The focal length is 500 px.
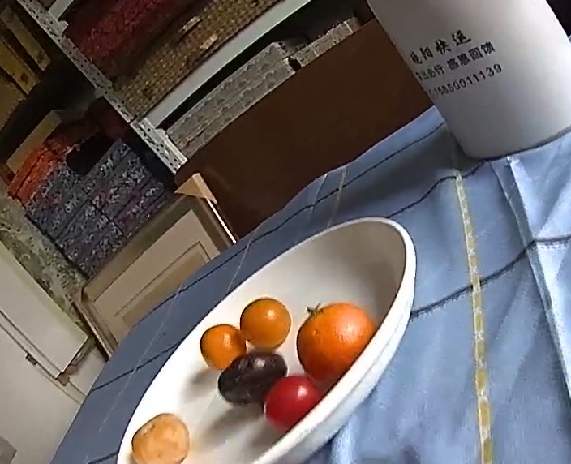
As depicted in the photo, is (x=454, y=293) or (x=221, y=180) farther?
(x=221, y=180)

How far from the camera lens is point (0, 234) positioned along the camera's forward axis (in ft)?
5.097

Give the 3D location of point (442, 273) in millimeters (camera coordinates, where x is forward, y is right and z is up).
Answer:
(307, 99, -25)

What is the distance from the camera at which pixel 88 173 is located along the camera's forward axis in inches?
62.73

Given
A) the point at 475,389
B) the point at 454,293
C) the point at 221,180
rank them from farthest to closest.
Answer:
the point at 221,180
the point at 454,293
the point at 475,389

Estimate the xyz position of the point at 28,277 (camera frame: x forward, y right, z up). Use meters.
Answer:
(1.573, -0.891, -0.103)

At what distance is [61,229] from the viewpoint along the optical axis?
5.497 feet

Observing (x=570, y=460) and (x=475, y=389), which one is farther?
(x=475, y=389)

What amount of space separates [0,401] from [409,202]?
1396 mm

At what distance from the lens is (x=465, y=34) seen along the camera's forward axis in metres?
0.348

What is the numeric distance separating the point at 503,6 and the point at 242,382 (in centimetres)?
33.0

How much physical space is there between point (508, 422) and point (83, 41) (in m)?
1.347

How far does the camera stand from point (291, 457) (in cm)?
21.0

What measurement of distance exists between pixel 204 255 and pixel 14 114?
34.23 inches

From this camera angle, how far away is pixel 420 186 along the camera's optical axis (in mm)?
452

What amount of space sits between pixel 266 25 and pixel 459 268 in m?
1.065

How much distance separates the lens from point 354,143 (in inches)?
49.01

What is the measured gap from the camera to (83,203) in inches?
63.51

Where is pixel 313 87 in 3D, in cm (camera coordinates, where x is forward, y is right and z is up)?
(122.7, 6.1, 36.9)

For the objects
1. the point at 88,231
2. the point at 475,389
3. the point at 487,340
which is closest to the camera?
the point at 475,389

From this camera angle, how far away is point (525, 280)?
23.8 centimetres

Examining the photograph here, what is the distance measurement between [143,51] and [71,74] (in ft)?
1.497

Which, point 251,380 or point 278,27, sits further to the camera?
point 278,27
